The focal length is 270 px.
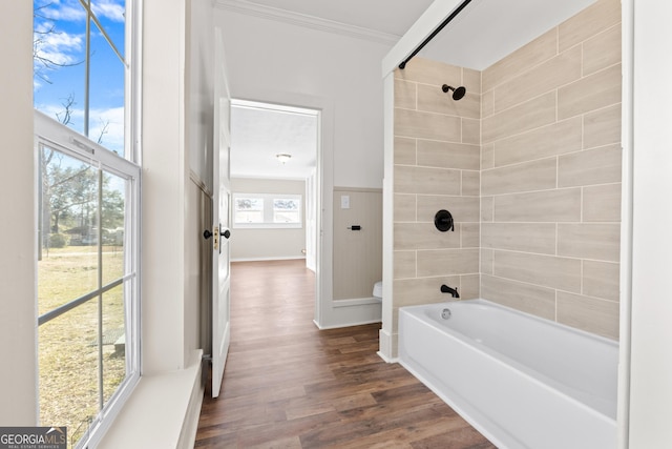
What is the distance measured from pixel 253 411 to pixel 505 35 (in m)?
3.33

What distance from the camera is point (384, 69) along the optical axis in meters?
2.06

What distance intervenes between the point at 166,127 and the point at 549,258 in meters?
2.19

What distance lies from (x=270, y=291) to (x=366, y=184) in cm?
222

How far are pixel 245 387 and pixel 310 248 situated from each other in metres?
4.73

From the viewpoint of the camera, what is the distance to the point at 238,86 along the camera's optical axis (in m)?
2.28

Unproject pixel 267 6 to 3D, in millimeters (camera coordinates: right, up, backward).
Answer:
(-582, 1839, -2320)

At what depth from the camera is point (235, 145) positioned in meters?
4.81

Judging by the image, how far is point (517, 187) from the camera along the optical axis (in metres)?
1.93

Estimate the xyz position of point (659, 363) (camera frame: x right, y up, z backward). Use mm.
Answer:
(738, -316, -625)

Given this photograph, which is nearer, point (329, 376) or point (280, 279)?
point (329, 376)

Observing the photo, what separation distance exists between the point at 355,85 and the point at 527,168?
1658 millimetres

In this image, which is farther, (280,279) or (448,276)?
(280,279)

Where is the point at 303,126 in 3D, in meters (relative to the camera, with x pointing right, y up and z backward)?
(-0.46, 1.39, -3.90)

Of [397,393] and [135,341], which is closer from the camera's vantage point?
[135,341]

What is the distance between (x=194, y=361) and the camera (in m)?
1.18

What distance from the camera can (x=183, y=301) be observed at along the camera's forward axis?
1047 millimetres

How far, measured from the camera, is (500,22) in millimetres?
2229

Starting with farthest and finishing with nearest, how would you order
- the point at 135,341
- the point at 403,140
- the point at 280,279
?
the point at 280,279 → the point at 403,140 → the point at 135,341

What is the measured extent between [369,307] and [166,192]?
2132 mm

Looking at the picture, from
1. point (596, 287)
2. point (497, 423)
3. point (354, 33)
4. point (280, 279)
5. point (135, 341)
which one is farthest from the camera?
point (280, 279)

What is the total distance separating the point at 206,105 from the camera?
175 cm

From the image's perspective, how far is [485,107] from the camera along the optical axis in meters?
2.18
